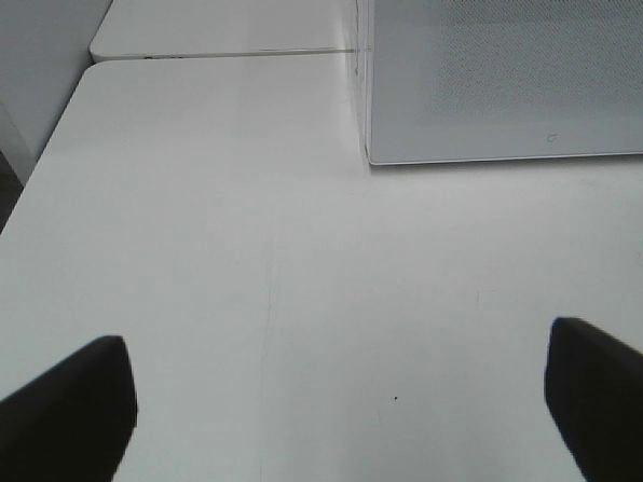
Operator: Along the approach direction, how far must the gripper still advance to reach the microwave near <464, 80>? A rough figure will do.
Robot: 37 centimeters
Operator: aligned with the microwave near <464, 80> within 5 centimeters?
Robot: no
